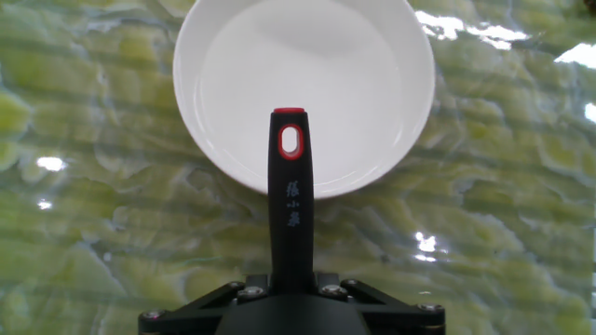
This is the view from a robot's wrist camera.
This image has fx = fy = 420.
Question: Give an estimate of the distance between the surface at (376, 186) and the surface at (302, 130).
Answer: approximately 0.238 m

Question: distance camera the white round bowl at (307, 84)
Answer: approximately 0.360 m

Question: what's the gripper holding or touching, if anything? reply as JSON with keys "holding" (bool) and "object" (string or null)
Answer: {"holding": true, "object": "black handle with red trim"}

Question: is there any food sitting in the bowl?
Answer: No, the visible part of the bowl is empty.

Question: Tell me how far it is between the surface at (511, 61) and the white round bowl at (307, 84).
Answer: approximately 0.199 m

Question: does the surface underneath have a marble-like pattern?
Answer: Yes, greenish and marbled.

